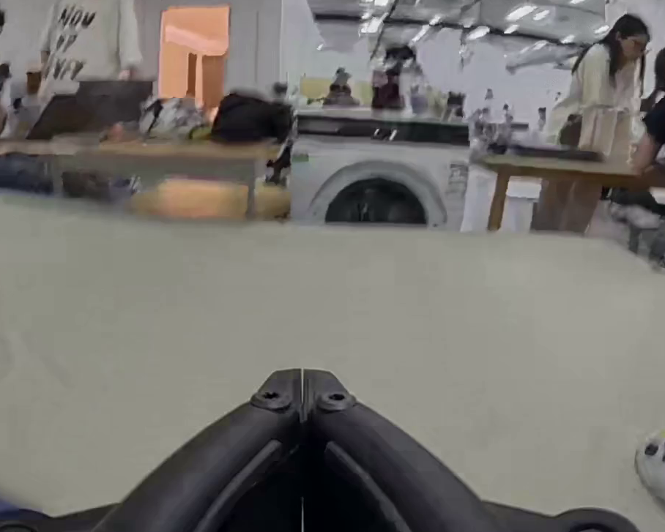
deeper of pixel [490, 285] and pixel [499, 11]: Pixel [499, 11].
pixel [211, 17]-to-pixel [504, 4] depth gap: 1.27 metres.
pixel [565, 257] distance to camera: 0.89 metres.
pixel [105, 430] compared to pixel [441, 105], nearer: Pixel [105, 430].
